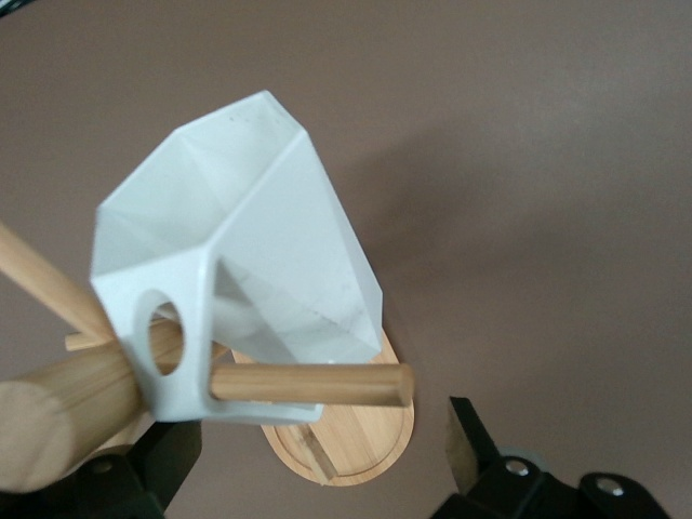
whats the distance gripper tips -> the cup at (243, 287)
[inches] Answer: Approx. 2.8 inches
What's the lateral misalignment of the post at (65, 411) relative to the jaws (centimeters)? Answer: 5.5 centimeters to the left
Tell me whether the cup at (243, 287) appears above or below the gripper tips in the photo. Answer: Above
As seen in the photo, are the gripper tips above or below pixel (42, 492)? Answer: Above
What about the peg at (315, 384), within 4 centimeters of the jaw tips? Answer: No
